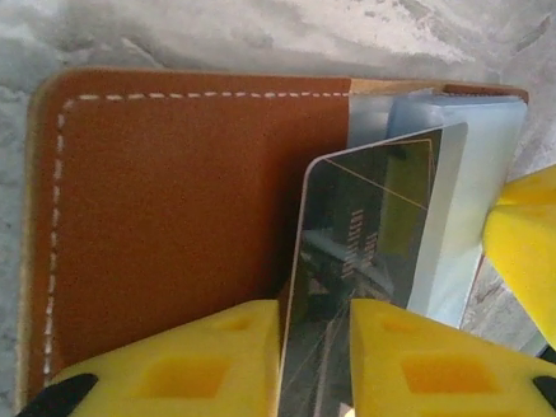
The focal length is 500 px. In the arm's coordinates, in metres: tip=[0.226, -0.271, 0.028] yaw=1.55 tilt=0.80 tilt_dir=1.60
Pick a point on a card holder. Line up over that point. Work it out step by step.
Card holder: at (164, 173)
Going straight down, the gripper lands at: (309, 323)
Error right in the picture ~ -0.022 m
Error up in the picture ~ 0.038 m
Picture right, in the arm's axes = (cos(yaw), sin(yaw)) = (cos(1.55), sin(1.55)) = (0.021, 1.000)
Picture up, in the arm's axes = (-sin(yaw), cos(yaw)) = (-1.000, 0.021)
Move = error right * picture right + error up * picture up = -0.022 * (0.021, 1.000) + 0.038 * (-1.000, 0.021) = (-0.038, -0.021) m
Goal = tip + move = (0.226, -0.271) + (-0.038, -0.021) = (0.188, -0.292) m
Length of the move = sqrt((-0.038)**2 + (-0.021)**2) = 0.043 m
Lined up before moving (within 0.02 m)? 0.043 >= 0.02, so no
